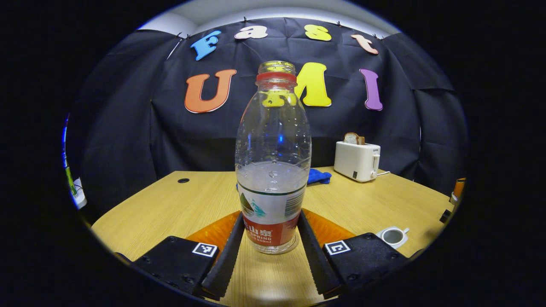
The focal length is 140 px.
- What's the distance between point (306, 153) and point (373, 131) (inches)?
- Approximately 30.8 in.
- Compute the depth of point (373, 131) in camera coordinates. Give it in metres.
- Approximately 0.614 m.
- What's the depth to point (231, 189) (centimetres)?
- Approximately 42.4 cm.
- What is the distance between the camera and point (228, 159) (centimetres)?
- Approximately 60.8 cm.
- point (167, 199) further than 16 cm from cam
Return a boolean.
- True
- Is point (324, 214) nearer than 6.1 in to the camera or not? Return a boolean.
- False
